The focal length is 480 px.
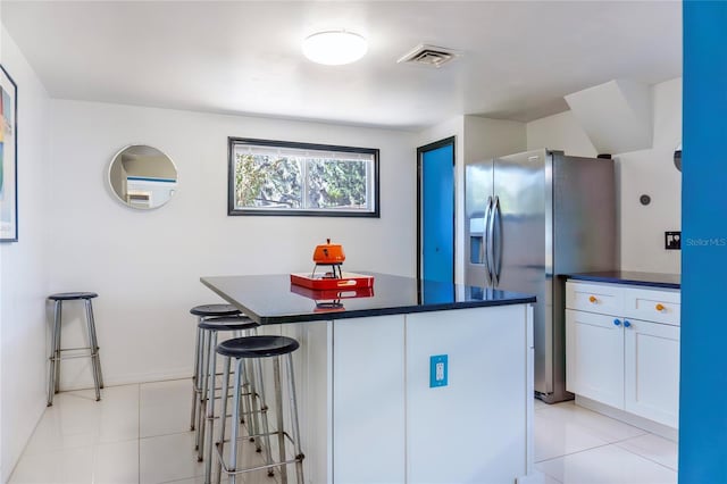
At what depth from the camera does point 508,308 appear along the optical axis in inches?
86.2

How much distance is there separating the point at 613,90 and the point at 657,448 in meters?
2.42

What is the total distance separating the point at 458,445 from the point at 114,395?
9.63ft

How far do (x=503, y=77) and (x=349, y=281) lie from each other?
1.99m

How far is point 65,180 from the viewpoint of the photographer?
154 inches

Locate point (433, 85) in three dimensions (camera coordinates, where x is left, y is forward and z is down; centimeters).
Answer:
(-52, 361, -117)

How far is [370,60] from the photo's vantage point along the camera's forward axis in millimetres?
3076

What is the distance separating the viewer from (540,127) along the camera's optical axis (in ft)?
15.2

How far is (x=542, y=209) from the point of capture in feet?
11.6

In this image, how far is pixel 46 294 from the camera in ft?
12.1

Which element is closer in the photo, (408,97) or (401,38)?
(401,38)

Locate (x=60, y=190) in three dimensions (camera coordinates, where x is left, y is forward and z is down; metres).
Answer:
(2.45, 3.89, -0.42)

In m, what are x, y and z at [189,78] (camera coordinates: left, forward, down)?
(1.24, 3.42, -1.16)

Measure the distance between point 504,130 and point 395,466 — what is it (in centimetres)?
363

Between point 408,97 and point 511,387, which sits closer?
point 511,387

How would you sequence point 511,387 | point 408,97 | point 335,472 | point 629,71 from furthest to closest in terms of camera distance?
1. point 408,97
2. point 629,71
3. point 511,387
4. point 335,472

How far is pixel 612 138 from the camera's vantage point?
3828 millimetres

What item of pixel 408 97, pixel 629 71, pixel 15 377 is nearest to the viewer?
pixel 15 377

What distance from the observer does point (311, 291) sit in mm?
2424

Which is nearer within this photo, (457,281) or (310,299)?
(310,299)

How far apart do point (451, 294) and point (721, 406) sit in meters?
1.26

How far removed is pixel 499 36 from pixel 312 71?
1235mm

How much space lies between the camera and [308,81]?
347cm
